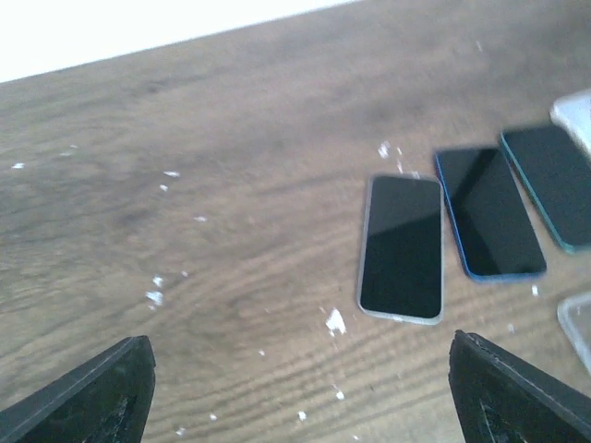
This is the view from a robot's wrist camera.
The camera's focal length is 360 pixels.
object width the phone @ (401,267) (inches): 2.9
